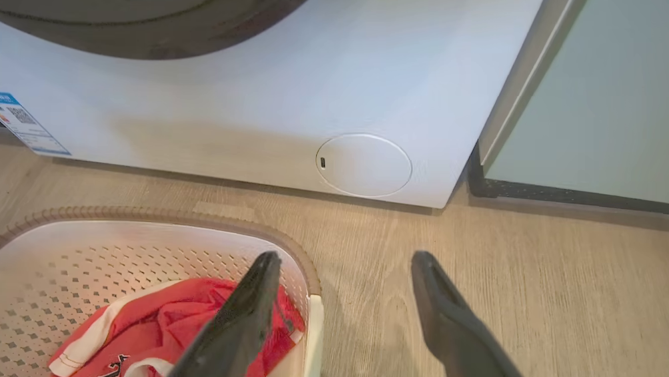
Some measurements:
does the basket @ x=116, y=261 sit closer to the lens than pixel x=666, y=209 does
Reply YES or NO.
YES

